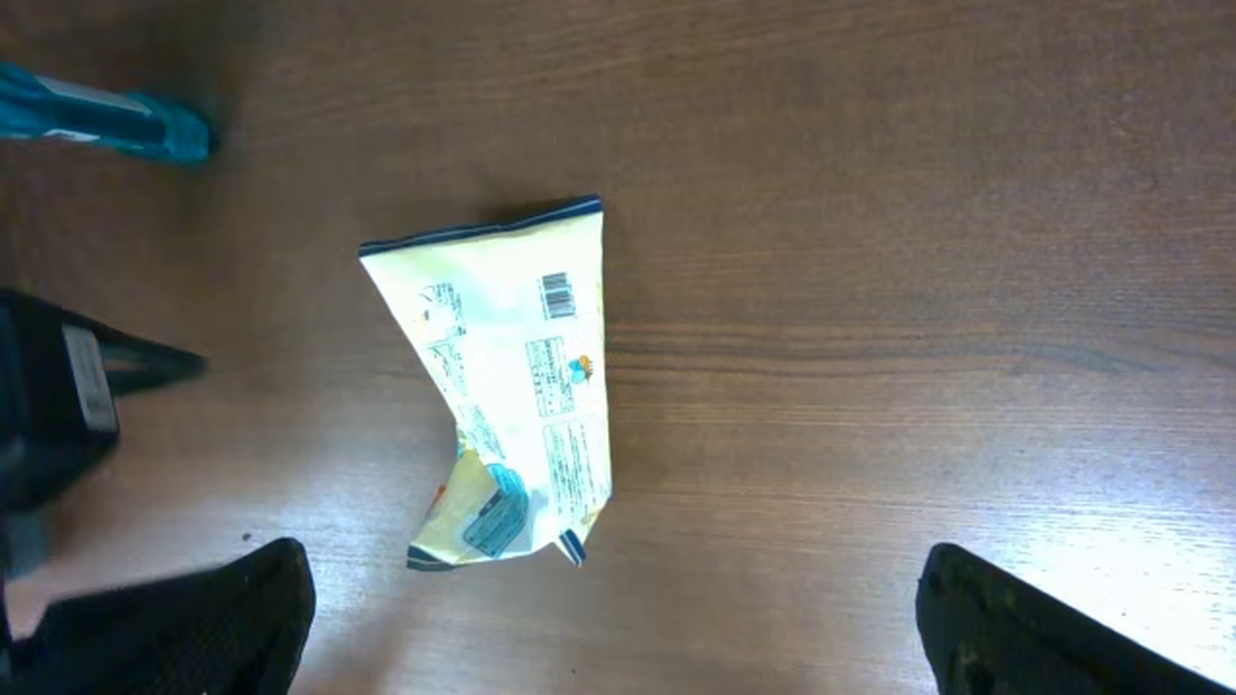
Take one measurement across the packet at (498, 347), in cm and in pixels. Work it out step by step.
Physical size ≈ 19.3 cm
Opposite edges: (480, 226), (530, 552)
Size in the image = √((530 - 480)² + (552 - 226)²) = 330 px
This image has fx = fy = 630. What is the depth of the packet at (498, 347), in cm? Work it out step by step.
Distance from the camera = focal length × physical size / size in the image = 630 × 19.3 / 330 = 36.8 cm
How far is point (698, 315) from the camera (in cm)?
35.8
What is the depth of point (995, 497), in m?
0.328
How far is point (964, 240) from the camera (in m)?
0.314
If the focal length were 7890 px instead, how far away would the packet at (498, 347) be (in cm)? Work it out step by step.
Distance from the camera = focal length × physical size / size in the image = 7890 × 19.3 / 330 = 461.4 cm
